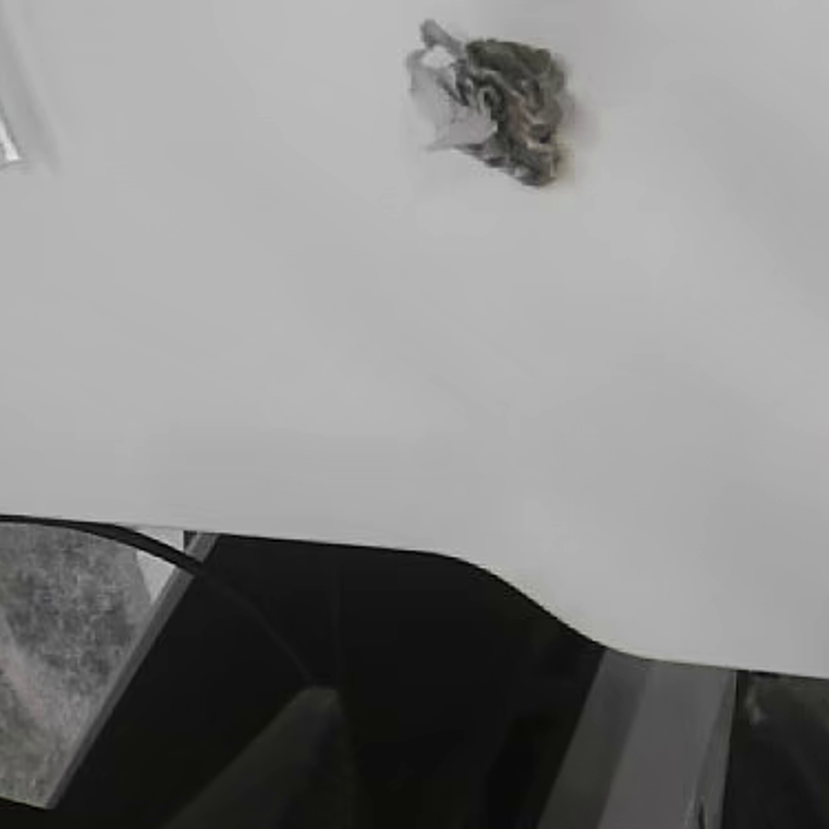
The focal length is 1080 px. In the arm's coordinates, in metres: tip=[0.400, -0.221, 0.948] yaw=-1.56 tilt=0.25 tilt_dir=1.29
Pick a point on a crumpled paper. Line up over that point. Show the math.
Crumpled paper: at (489, 96)
Going straight down, the gripper lands at: (677, 374)
Gap right in the image ~ -0.042 m
Gap up in the image ~ 0.064 m
Image right, in the arm's axes = (cos(yaw), sin(yaw)) = (cos(-1.56), sin(-1.56)) = (0.011, -1.000)
Image up, in the arm's axes = (-sin(yaw), cos(yaw)) = (1.000, 0.011)
Move = gap right * image right + gap up * image up = -0.042 * (0.011, -1.000) + 0.064 * (1.000, 0.011) = (0.064, 0.043) m
Target = tip + move = (0.400, -0.221) + (0.064, 0.043) = (0.464, -0.178) m
Length of the move = sqrt(0.064**2 + 0.043**2) = 0.077 m
Lined up to begin with (within 0.02 m)? 0.077 >= 0.02, so no
